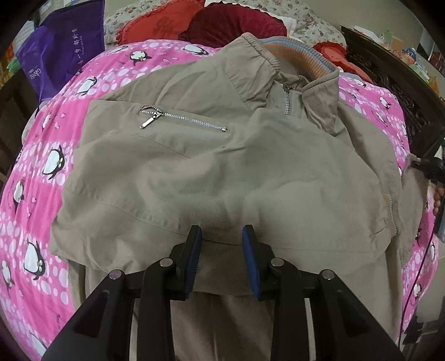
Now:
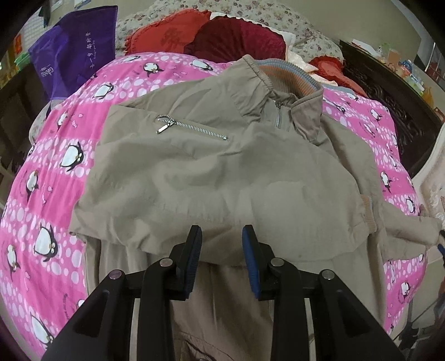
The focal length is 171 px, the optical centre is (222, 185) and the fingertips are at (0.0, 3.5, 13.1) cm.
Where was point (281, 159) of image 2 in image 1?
[295, 154]
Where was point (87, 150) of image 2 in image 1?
[68, 153]
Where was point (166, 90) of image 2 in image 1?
[152, 76]
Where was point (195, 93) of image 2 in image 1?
[186, 77]
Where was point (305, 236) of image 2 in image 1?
[322, 247]
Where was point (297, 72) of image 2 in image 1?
[307, 51]
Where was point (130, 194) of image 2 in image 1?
[109, 207]
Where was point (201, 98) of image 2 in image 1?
[193, 82]
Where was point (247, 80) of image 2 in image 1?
[248, 59]
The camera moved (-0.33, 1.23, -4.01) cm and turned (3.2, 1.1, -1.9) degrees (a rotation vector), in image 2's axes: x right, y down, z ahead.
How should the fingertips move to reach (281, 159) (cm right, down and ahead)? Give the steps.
In image 1: (295, 154)
Lens distortion: too large to triangulate
Estimated depth ≈ 18.4 cm
Right of the camera ≈ 6.6 cm
Down from the camera ≈ -3.0 cm
Offset = (right, down, depth) − fingertips = (6.6, -3.0, 18.4) − (0.0, 3.5, 13.1) = (6.6, -6.5, 5.3) cm
Would the fingertips close on that exact spot? no
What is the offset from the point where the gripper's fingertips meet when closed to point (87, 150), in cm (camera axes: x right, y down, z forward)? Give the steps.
In image 1: (68, 153)
Lens distortion: too large to triangulate
Estimated depth ≈ 19.1 cm
Right of the camera ≈ -20.1 cm
Down from the camera ≈ -5.3 cm
Offset = (right, down, depth) − fingertips = (-20.1, -5.3, 19.1) − (0.0, 3.5, 13.1) = (-20.1, -8.8, 6.0) cm
Would the fingertips close on that exact spot? no
